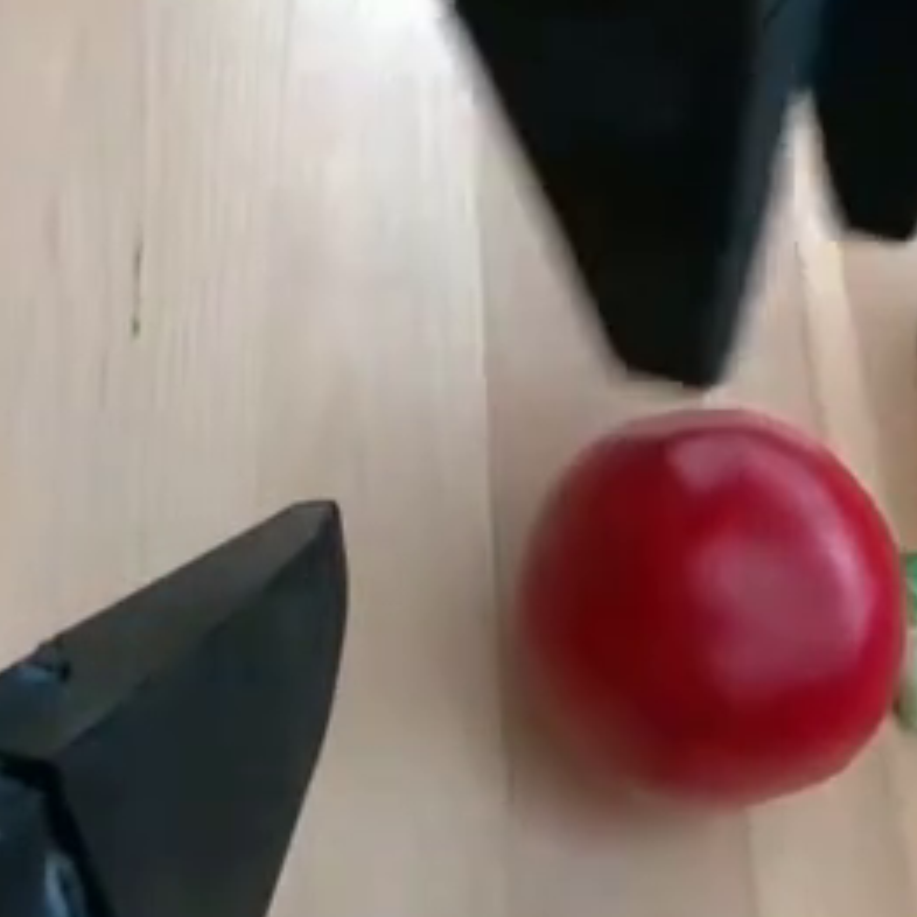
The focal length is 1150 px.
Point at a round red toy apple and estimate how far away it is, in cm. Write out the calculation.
Pixel: (715, 589)
Edge pixels: (712, 411), (712, 803)
Size in the image = 803 - 411 = 392 px
Actual size ~ 6.4 cm
Depth = focal length * actual size / size in the image = 1150 * 6.4 / 392 = 18.8 cm
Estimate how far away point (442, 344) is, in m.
0.252
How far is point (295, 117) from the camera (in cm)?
27.0
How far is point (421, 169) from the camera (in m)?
0.272
